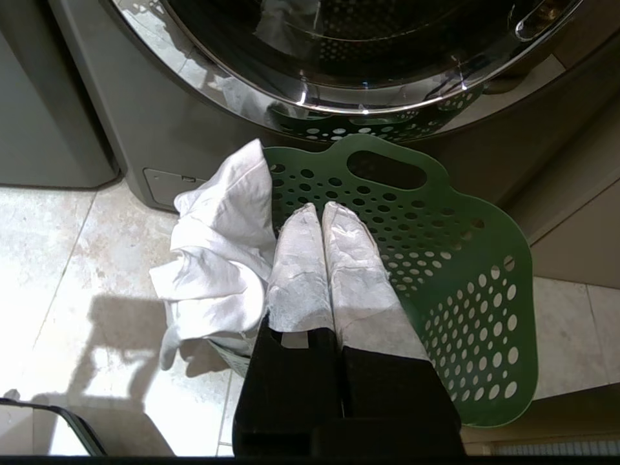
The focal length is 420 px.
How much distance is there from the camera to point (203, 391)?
0.682m

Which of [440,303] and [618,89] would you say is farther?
[440,303]

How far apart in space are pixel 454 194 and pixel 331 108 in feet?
0.626

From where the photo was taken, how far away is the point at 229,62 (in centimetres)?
48.1

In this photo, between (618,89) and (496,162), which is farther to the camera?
(496,162)

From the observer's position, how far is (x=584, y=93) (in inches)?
20.05

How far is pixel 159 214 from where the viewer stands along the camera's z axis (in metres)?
0.829

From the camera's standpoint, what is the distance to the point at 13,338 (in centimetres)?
68.3

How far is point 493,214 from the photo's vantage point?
55.6 centimetres

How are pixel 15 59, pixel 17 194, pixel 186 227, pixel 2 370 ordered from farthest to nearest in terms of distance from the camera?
1. pixel 17 194
2. pixel 2 370
3. pixel 15 59
4. pixel 186 227

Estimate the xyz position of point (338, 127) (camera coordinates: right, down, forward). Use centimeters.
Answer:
(3.5, -13.2, 53.6)

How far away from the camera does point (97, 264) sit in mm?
762

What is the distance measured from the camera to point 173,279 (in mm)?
431

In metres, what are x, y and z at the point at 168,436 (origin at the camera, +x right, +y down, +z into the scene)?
(-0.219, 0.317, 0.644)

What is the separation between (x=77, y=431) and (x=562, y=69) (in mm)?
646

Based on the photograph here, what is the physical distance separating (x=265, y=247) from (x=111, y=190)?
1.416 ft

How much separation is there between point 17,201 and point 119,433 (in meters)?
0.495

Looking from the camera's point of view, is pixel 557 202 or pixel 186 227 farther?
pixel 557 202

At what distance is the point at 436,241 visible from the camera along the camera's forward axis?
0.648m

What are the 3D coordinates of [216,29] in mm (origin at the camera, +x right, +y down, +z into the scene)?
(-103, -223, 460)

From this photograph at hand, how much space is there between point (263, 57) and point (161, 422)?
55.8 cm

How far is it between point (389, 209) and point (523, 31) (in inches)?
10.44

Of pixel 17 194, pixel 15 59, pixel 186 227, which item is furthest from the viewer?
pixel 17 194
